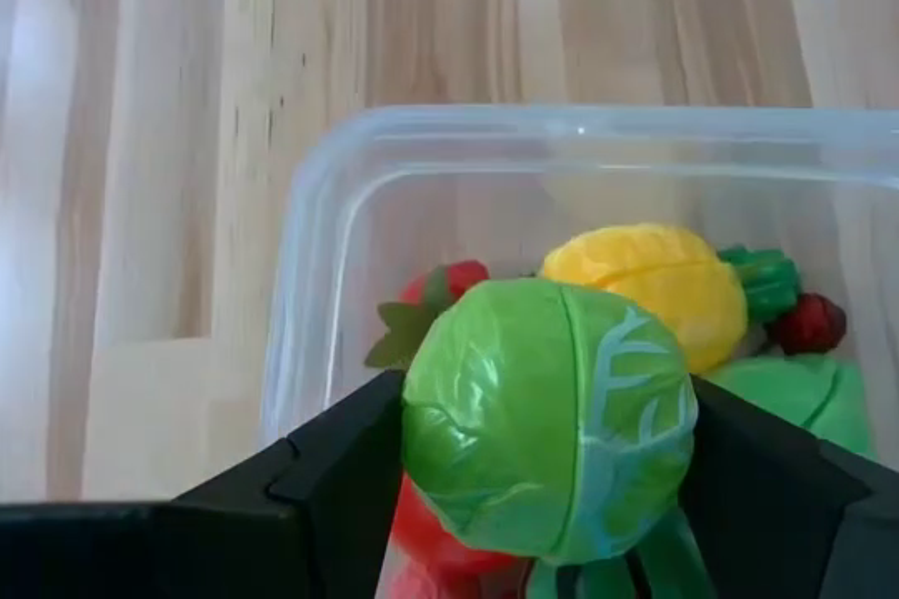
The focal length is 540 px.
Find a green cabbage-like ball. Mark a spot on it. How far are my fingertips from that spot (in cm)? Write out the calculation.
Where the fingertips would meet: pixel (545, 398), depth ≈ 11.0 cm
Green cabbage-like ball: pixel (550, 415), depth ≈ 7.8 cm
Forward = object depth - fingertip depth = 7.8 - 11.0 = -3.2 cm
Right of the fingertips ≈ -0.2 cm
Down from the fingertips ≈ -0.3 cm
Distance = √(forward² + right² + down²) = √((-3.2)² + (-0.2)² + (-0.3)²) = 3.2 cm
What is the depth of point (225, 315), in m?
0.195
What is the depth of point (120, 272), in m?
0.200
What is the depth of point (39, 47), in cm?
22.1
